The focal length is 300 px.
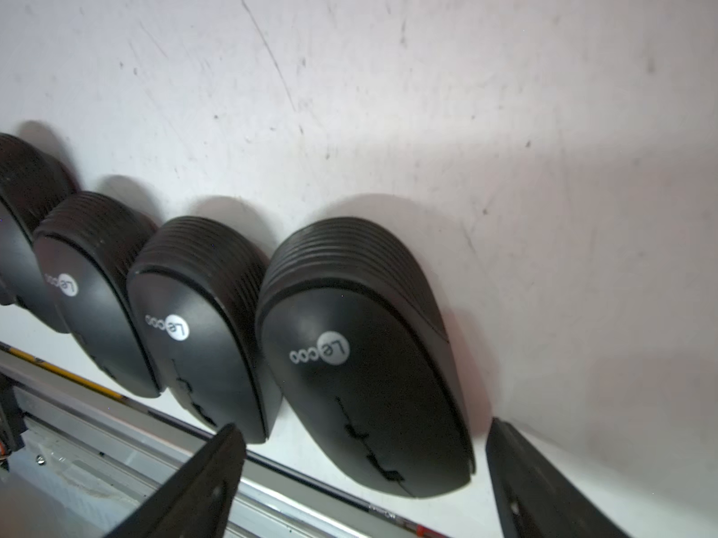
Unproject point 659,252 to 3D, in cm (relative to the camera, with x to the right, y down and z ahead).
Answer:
(8.2, -0.4, 7.8)

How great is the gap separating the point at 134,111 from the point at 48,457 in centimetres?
30.9

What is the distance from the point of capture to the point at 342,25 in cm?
8.9

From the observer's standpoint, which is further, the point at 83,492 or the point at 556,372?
the point at 83,492

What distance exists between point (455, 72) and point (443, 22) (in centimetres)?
1.2

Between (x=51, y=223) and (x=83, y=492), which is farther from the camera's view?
(x=83, y=492)

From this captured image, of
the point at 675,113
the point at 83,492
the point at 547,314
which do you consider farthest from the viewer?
the point at 83,492

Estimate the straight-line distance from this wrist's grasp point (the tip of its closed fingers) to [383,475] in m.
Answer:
0.018

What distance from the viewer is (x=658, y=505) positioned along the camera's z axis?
0.098 metres

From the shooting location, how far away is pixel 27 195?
0.455ft

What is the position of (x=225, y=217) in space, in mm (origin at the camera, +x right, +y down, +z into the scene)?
(-55, -20, 128)

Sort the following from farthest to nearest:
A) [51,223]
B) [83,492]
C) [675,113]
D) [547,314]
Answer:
[83,492] → [51,223] → [547,314] → [675,113]

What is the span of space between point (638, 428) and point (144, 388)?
201 mm

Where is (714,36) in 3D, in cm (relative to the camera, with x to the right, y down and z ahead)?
(7.9, -4.8, 6.4)

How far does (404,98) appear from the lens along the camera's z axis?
8.9 cm

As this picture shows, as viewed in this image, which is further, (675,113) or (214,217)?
(214,217)

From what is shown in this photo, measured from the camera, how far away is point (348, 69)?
0.303 feet

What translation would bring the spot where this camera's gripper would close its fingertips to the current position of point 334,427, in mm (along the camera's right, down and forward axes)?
(-13, -1, 6)

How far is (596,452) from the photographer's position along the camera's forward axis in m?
0.101

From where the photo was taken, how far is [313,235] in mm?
94

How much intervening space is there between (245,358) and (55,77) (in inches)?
5.90

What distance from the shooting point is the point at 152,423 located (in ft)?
0.686

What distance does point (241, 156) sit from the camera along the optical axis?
11.6 centimetres

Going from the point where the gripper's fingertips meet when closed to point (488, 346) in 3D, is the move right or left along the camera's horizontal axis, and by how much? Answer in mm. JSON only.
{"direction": "right", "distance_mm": 41}

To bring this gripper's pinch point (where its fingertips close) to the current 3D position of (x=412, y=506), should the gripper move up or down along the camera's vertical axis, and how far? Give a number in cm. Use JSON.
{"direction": "down", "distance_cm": 5.2}

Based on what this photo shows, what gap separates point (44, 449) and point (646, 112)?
1.419 ft

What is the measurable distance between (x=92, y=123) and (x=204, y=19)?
0.079m
